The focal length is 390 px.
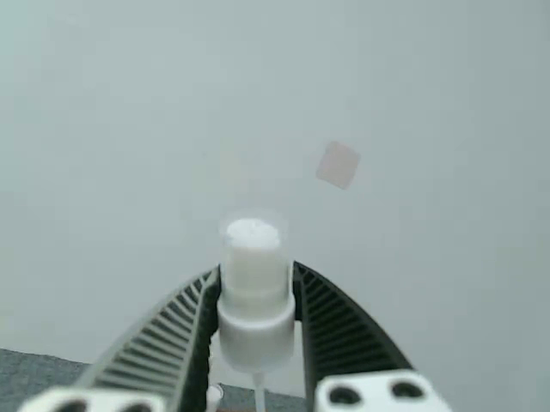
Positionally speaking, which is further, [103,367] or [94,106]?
[94,106]

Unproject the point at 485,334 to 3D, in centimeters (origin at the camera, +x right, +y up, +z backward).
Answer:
(40.0, -23.8, -73.5)

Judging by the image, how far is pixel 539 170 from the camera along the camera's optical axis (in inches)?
26.49

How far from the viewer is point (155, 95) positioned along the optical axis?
529 mm

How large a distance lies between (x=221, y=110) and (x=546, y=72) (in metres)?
0.529

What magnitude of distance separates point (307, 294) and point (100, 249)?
0.503 metres

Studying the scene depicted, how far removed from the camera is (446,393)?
0.736 metres

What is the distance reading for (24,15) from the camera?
48.2cm

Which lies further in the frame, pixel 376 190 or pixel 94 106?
pixel 376 190

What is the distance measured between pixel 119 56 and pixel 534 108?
2.129ft

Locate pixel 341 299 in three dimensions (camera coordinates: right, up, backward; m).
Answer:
(0.019, -0.025, -0.106)

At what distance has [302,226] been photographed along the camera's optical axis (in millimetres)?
609

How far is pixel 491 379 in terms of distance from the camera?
75.9 cm

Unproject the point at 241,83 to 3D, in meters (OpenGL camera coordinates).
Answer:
(-0.045, 0.177, -0.549)

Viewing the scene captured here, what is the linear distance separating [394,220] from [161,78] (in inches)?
16.53

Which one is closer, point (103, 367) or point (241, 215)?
point (103, 367)

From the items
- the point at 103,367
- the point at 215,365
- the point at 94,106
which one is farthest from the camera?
the point at 215,365

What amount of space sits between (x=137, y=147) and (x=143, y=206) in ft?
0.272

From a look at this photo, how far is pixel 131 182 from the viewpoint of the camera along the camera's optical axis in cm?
54.1

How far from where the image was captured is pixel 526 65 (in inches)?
24.54

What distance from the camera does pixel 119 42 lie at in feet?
1.670

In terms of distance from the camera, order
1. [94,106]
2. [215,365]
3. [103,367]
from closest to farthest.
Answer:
1. [103,367]
2. [94,106]
3. [215,365]

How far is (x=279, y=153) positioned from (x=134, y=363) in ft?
1.673
